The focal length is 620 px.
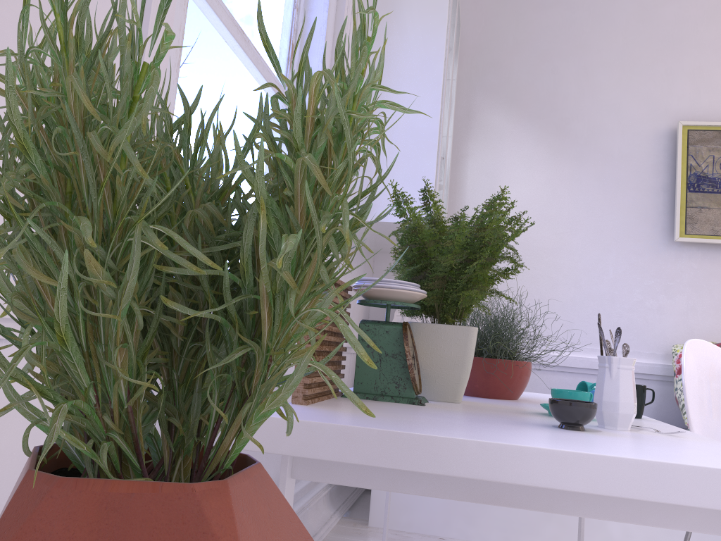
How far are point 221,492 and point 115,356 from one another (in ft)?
0.20

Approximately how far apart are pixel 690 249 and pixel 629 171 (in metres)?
0.50

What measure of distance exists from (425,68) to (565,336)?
157 centimetres

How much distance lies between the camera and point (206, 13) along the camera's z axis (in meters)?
1.63

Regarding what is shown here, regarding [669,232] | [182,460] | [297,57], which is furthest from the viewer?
[669,232]

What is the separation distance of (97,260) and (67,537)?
0.09 m

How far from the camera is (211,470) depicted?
0.26 m

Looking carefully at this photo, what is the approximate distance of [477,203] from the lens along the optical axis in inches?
135

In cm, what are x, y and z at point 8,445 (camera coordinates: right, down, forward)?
(-46, 23, 82)

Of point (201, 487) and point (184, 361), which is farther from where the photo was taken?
point (184, 361)

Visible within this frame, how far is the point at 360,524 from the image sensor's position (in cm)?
259

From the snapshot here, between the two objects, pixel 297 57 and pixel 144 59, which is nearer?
pixel 144 59

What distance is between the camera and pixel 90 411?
225mm

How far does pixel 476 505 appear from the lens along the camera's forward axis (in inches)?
98.6

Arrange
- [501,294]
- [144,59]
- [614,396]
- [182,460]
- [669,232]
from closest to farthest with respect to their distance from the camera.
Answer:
[182,460], [144,59], [614,396], [501,294], [669,232]

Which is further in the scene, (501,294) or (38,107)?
(501,294)

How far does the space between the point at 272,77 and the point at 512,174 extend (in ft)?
5.71

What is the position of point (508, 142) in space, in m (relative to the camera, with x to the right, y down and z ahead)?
(0.81, -0.70, 3.43)

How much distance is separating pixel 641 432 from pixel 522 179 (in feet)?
7.98

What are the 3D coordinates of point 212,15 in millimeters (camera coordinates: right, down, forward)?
(-387, -670, 1639)

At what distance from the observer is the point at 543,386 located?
3.23 m

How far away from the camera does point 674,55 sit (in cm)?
334

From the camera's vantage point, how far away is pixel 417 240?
1.40m
